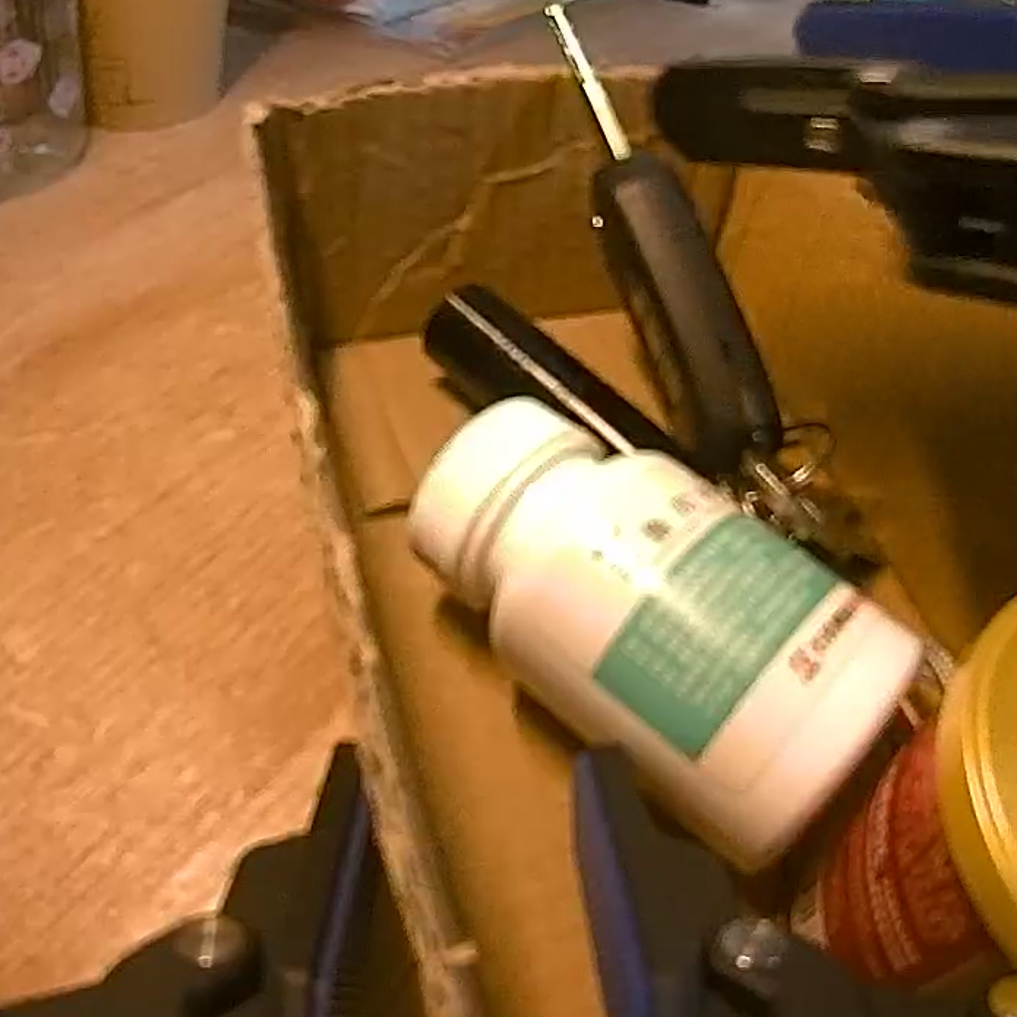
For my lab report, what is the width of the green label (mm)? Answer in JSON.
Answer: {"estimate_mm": 18}
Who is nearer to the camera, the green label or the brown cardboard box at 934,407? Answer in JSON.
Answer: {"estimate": "green label"}
